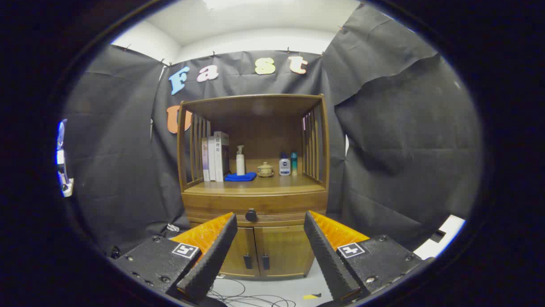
- Report the depth value at the drawer at x=254, y=213.
1. 43 cm
2. 22 cm
- 1. 43 cm
- Pick the farther one: the pump bottle at x=240, y=161 or the desk stand books at x=215, y=156.
1. the pump bottle
2. the desk stand books
- 1. the pump bottle
- The point at x=307, y=80 is how far from the camera?
1. 255 cm
2. 1218 cm
3. 117 cm
4. 557 cm
- 3. 117 cm
- Does the camera see the point at x=361, y=118 from a shorter distance than the point at x=289, y=68?
1. Yes
2. No
- 1. Yes
- Find the depth of the small lidded pot at x=266, y=170.
1. 34 cm
2. 74 cm
- 2. 74 cm
- The point at x=301, y=208 and the point at x=260, y=89: which one is nearer to the camera?
1. the point at x=301, y=208
2. the point at x=260, y=89
- 1. the point at x=301, y=208
- Tell me the distance from the camera to the point at x=328, y=80.
1. 112 cm
2. 28 cm
3. 56 cm
4. 14 cm
- 1. 112 cm
